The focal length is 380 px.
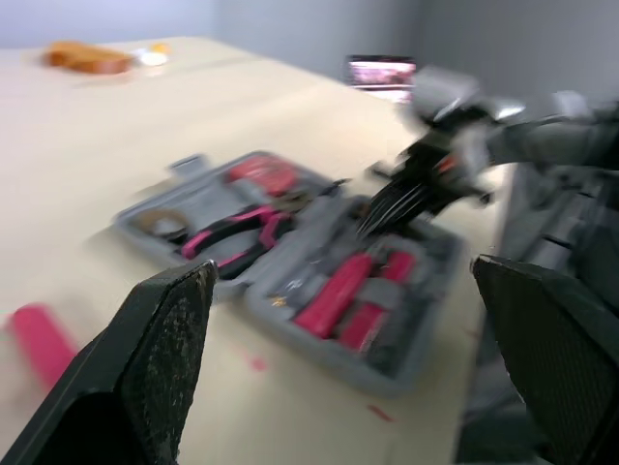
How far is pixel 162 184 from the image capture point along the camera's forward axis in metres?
0.354

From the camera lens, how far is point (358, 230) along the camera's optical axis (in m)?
0.336

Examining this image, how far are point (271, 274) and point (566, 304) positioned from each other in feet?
0.700

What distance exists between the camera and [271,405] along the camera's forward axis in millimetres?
205

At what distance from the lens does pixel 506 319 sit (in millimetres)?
88

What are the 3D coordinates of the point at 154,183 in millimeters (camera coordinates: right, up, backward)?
(-150, 48, -353)

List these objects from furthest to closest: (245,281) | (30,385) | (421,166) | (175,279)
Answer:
(421,166) → (245,281) → (30,385) → (175,279)

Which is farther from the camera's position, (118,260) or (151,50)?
(151,50)

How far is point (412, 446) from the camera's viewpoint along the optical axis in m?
0.205

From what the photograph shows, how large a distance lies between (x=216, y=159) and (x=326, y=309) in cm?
24.5

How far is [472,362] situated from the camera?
10.38 inches

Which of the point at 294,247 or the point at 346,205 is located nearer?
the point at 294,247

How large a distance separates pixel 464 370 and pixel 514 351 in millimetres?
193

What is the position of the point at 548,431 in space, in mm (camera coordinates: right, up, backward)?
(45, -38, -72)

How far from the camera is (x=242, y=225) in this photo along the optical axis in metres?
0.309

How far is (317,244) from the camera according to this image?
310mm

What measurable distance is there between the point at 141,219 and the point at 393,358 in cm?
21.0

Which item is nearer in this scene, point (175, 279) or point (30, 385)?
point (175, 279)

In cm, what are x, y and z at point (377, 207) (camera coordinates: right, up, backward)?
(5.4, 2.3, -32.7)

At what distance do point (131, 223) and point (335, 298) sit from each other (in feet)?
0.537

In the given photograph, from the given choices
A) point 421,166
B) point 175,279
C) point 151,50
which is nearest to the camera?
point 175,279

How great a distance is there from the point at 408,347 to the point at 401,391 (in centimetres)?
4.1

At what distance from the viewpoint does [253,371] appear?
219 mm
